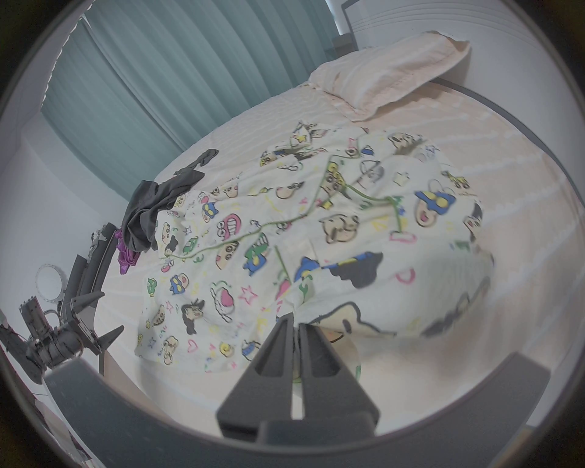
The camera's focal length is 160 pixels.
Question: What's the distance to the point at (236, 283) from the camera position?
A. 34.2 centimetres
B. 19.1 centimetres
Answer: B. 19.1 centimetres

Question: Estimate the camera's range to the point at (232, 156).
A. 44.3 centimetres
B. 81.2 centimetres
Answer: A. 44.3 centimetres

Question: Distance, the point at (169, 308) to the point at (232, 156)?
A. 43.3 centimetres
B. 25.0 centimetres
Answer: A. 43.3 centimetres

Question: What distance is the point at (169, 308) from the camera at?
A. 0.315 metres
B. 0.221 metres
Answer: B. 0.221 metres

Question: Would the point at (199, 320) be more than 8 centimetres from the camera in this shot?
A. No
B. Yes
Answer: B. Yes

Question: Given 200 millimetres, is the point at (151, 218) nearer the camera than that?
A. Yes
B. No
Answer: B. No

